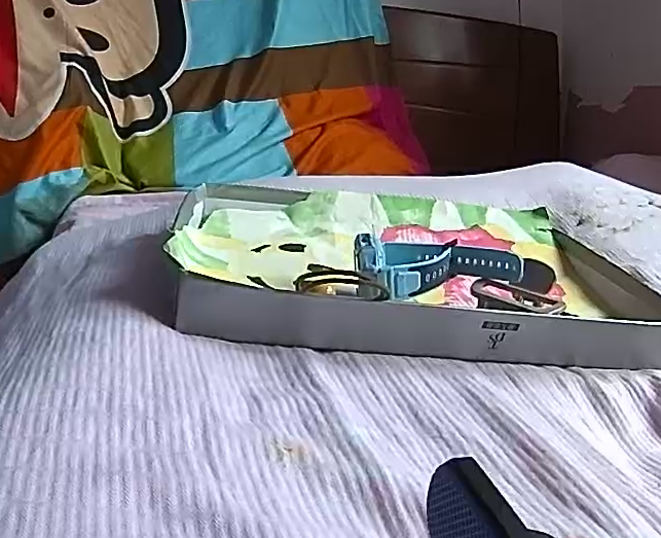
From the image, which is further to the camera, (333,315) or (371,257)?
(371,257)

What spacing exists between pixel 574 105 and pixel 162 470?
6.856 feet

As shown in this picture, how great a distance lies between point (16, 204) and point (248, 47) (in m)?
0.722

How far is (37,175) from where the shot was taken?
1248 mm

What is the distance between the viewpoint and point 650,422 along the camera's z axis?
328 mm

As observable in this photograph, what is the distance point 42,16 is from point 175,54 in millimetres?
357

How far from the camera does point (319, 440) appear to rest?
0.845 ft

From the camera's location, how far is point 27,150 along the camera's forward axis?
1.242m

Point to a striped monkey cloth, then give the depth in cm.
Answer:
(148, 25), 151.5 cm

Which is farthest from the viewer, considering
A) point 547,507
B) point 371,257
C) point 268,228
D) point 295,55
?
point 295,55

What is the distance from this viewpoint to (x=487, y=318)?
348 millimetres

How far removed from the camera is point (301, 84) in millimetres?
1586

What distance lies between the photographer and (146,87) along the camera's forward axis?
4.860 ft

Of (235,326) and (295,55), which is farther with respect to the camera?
(295,55)

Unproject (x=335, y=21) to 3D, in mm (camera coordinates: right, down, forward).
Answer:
(39, -676, 1652)

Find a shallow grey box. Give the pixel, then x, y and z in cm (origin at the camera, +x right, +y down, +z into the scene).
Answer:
[436, 336], at (6.0, 3.7, 35.0)

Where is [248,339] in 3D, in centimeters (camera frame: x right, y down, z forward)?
(-4.4, 3.8, 33.7)

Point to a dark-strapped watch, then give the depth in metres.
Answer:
[487,266], 0.408 metres

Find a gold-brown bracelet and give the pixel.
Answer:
[330,278]

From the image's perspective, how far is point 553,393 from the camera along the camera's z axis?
0.340 m

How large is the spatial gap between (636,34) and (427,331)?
172.8 centimetres
